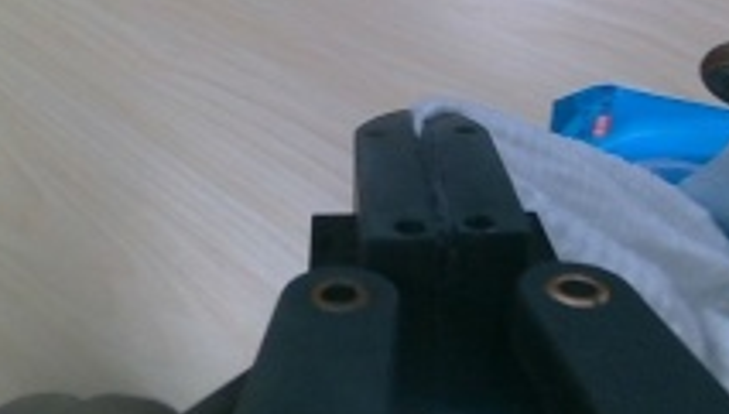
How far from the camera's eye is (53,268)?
0.368 meters

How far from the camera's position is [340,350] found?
0.217 ft

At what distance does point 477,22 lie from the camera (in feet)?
1.374

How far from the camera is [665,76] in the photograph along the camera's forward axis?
14.77 inches

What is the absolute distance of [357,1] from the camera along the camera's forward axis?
44.7 cm

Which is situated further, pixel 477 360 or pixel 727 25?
pixel 727 25

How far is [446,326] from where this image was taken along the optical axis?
0.085 meters

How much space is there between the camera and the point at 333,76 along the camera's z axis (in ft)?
1.353

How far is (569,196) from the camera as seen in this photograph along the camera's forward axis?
0.144m

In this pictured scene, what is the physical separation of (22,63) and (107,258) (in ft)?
0.594

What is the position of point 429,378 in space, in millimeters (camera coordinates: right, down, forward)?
(7, 19, 86)

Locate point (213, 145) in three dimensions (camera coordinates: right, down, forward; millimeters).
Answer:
(-81, -34, 398)

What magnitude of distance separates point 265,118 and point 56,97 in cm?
13.9

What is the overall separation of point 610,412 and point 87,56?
1.504 ft

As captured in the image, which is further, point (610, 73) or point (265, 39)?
point (265, 39)

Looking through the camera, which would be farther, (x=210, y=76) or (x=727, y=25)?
(x=210, y=76)
